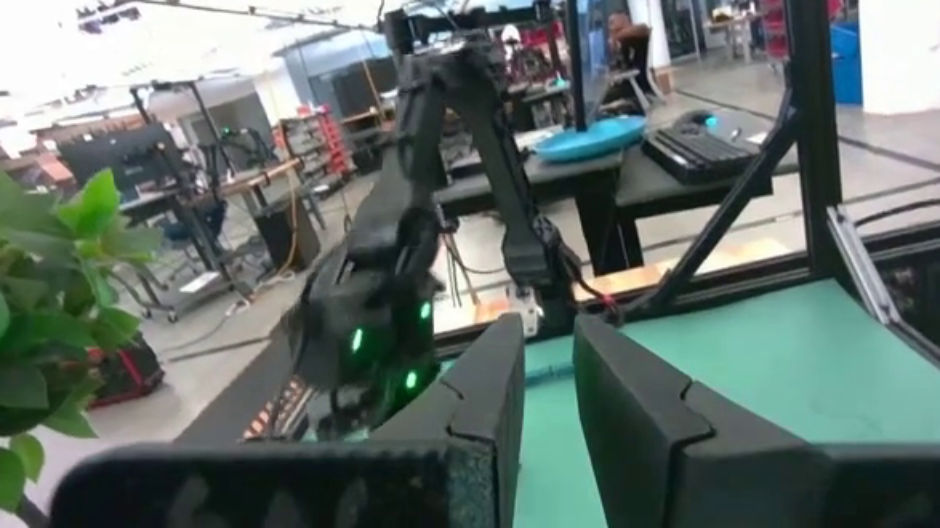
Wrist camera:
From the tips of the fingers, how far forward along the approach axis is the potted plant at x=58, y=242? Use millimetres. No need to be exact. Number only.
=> 161
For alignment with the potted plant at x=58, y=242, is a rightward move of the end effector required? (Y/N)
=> N
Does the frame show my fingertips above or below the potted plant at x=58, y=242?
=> below
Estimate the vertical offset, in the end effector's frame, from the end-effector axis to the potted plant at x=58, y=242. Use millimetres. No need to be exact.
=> down: 37
